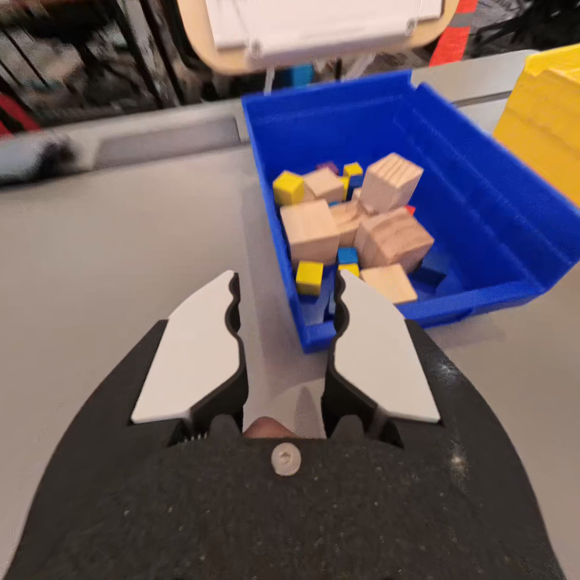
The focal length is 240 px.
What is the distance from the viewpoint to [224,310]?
0.096 metres

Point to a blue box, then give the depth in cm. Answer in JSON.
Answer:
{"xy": [489, 194], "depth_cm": 22.4}

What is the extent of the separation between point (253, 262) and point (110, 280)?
0.557 ft

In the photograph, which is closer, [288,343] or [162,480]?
[162,480]

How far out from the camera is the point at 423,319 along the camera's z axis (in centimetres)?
19.2

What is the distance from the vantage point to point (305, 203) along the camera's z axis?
278 mm

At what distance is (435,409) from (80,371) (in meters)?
0.296

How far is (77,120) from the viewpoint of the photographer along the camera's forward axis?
1984 mm

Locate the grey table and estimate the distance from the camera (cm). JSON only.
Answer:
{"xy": [110, 251], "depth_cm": 31.0}

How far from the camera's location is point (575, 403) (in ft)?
0.652

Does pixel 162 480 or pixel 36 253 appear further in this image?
pixel 36 253

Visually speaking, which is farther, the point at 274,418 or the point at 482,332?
the point at 482,332

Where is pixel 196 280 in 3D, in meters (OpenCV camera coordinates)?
(-0.108, -0.011, 0.280)

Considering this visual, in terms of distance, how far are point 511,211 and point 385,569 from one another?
0.268 metres

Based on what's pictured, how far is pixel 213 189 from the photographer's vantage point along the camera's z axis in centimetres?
36.3

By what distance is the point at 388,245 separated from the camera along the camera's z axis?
224 millimetres

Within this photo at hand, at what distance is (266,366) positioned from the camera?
0.741 feet

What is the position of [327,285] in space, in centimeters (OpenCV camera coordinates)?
(4.2, -0.5, 26.7)

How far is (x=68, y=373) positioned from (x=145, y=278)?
0.378 ft
